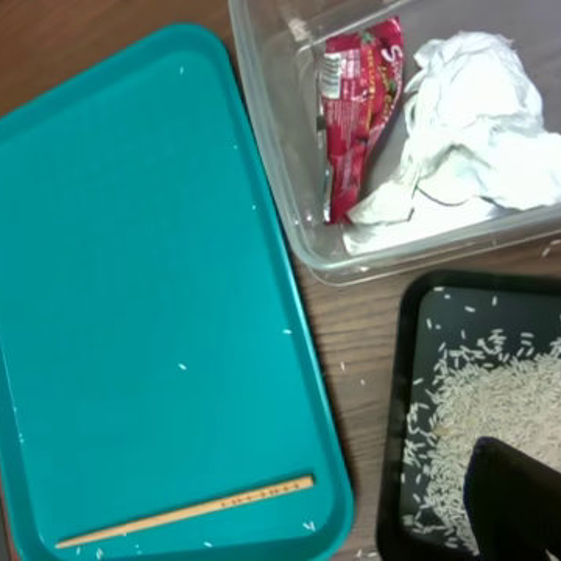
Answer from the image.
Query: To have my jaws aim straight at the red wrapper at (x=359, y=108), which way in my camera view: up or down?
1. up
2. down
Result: 1.
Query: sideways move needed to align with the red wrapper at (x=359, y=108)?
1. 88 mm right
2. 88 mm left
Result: 1.
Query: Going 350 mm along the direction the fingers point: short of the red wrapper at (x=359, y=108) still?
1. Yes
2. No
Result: 2.
